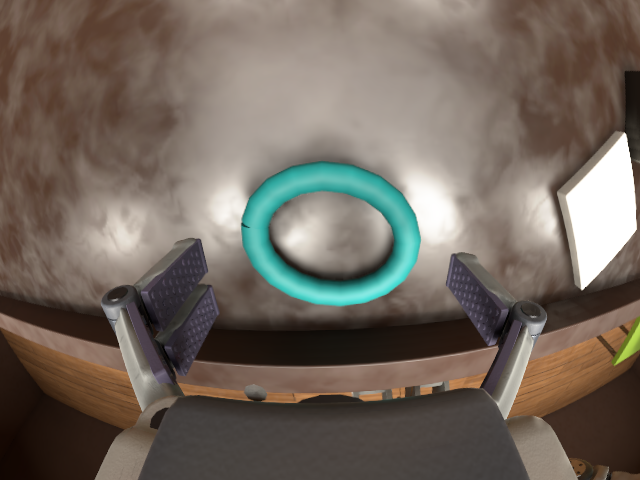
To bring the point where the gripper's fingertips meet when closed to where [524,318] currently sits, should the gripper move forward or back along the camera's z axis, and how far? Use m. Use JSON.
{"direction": "back", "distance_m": 0.057}

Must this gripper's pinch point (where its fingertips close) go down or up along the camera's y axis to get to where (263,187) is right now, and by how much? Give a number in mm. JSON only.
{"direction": "up", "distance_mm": 47}

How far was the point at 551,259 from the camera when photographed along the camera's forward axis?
19.0 centimetres

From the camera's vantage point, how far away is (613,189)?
14.6 centimetres

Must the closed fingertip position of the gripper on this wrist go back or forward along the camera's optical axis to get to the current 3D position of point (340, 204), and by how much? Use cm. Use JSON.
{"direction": "forward", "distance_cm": 4.3}

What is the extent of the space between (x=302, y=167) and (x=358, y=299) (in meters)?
0.09

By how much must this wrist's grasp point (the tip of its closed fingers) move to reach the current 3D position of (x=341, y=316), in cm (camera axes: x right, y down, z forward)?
(1.2, 4.3, 7.8)

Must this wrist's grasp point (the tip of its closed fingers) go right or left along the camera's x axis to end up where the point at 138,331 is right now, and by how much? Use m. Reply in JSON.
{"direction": "left", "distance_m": 0.055}

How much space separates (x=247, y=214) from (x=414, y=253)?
0.348 ft

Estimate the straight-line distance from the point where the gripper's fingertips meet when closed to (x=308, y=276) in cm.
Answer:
5.6

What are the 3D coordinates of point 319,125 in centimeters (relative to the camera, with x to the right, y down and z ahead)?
(0.0, -6.8, 15.5)

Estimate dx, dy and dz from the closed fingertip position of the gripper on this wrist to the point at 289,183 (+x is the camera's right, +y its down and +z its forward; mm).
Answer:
(-21, -48, 20)

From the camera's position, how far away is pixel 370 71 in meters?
0.14

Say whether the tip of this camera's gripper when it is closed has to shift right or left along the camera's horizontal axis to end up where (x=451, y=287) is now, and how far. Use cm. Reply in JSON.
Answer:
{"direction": "right", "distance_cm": 6.1}

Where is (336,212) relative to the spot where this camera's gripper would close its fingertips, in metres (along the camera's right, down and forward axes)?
(0.006, -0.035, 0.045)

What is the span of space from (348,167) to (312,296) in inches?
3.40

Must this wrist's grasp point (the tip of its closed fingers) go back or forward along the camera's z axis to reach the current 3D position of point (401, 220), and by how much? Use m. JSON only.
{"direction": "forward", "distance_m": 0.028}

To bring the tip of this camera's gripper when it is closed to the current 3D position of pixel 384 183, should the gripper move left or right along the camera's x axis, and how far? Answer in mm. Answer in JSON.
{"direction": "right", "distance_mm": 33}

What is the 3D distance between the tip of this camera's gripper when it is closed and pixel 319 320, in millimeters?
93

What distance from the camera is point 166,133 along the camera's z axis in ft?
0.51
